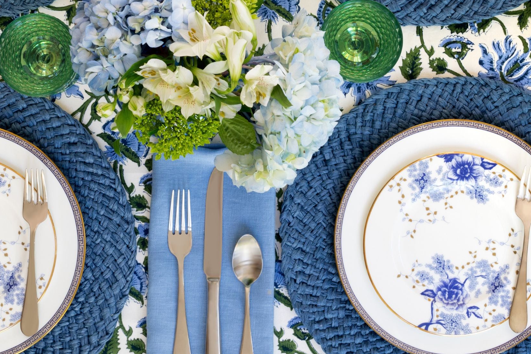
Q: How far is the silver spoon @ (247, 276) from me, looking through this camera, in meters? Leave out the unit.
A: 0.935
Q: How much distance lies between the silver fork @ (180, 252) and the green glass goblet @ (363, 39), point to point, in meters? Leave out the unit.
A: 0.312
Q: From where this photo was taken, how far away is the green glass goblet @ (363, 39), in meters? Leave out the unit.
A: 0.921
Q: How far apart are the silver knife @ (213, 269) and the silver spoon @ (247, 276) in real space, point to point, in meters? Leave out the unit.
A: 0.039
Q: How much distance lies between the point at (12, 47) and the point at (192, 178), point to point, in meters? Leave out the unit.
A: 0.246
